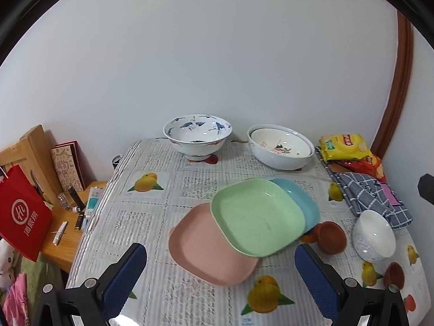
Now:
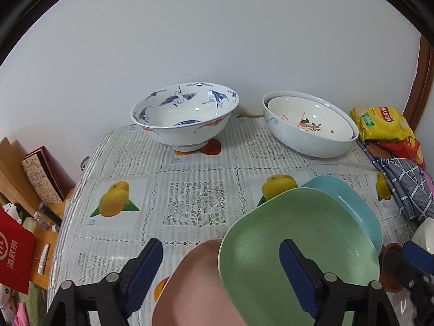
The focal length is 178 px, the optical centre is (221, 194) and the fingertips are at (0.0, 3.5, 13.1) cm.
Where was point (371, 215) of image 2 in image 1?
[312, 204]
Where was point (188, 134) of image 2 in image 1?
[197, 148]
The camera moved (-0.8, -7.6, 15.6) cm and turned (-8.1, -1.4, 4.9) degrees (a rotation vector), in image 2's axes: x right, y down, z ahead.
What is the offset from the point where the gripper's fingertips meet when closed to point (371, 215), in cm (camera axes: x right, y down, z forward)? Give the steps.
Same point in image 1: (312, 204)
Lens distortion: too large to triangulate
Depth by eye ≈ 18.5 cm
Right of the camera ≈ 21.4 cm
Down from the camera ≈ 3.1 cm
Offset = (right, down, depth) - fingertips = (21.4, 3.1, 18.5) - (0.0, 3.5, 13.1) = (21.4, -0.4, 5.4) cm
Between the fingers? no
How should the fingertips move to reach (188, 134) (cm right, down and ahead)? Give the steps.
Same point in image 1: (197, 148)
Lens distortion: too large to triangulate
Depth by eye ≈ 22.8 cm
Right of the camera ≈ -4.5 cm
Down from the camera ≈ -8.1 cm
Offset = (right, down, depth) - fingertips = (-4.5, -8.1, 22.8) - (0.0, 3.5, 13.1) = (-4.5, -11.6, 9.7) cm
Between the fingers? no
